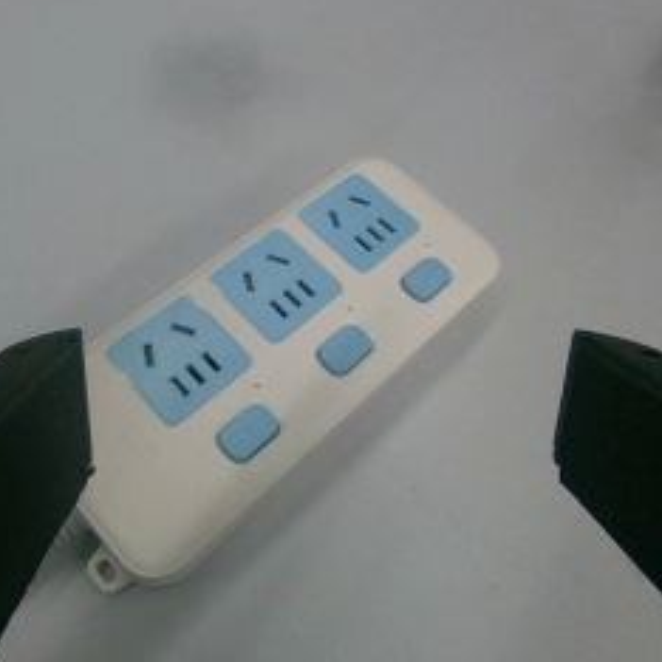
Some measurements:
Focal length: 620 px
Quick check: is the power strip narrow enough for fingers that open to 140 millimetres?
Yes.
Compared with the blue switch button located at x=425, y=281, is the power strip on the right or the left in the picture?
left
